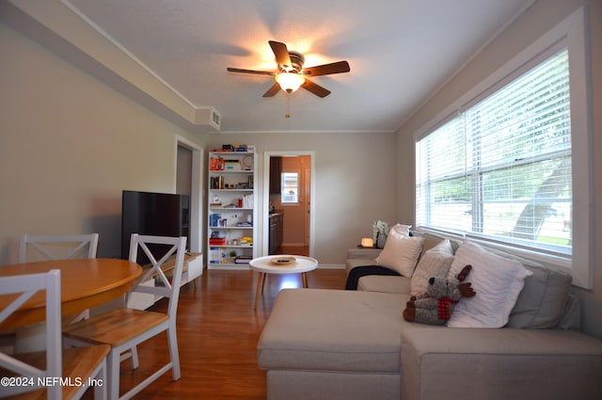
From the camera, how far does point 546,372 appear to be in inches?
42.3

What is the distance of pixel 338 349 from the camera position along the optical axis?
130cm

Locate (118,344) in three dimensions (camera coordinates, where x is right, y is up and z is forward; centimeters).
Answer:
(-93, -74, 127)

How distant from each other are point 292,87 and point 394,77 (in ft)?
3.85

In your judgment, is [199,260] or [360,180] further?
[360,180]

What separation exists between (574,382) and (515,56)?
1967 mm

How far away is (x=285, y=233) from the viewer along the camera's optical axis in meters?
7.27

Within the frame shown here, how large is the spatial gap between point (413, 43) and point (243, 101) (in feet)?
6.86

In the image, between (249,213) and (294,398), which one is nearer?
(294,398)

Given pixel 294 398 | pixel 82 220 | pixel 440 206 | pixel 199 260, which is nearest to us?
pixel 294 398

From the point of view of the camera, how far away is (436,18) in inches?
71.4

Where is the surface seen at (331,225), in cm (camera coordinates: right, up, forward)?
(56, -47, 460)

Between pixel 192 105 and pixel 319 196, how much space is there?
2501mm

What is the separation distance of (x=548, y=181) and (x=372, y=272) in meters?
1.61

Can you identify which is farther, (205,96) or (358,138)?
(358,138)

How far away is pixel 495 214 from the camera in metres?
2.02

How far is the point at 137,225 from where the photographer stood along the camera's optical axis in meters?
2.46

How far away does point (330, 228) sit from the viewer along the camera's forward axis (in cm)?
460

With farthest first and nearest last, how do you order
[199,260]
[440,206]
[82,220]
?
[199,260] > [440,206] > [82,220]

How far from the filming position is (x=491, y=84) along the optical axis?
201 centimetres

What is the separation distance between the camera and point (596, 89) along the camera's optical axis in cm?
126

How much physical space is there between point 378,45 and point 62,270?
2.72 meters

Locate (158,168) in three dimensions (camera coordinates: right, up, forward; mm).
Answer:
(-1846, 402, 3236)
